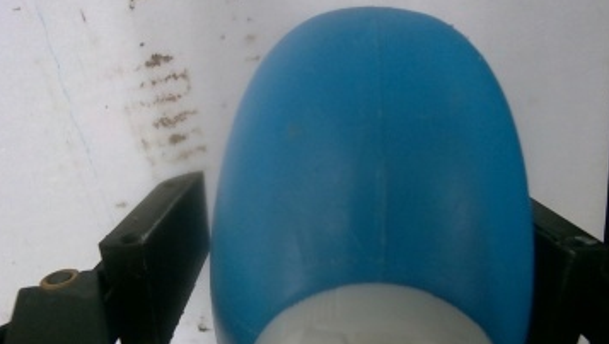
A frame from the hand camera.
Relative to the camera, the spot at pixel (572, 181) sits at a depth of 20.9 centimetres.
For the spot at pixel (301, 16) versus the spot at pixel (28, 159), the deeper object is the spot at pixel (28, 159).
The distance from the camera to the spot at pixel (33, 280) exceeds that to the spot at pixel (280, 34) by 5.7 centimetres.
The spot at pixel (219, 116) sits 21.5 centimetres from the camera.
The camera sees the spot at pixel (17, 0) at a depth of 20.6 centimetres.
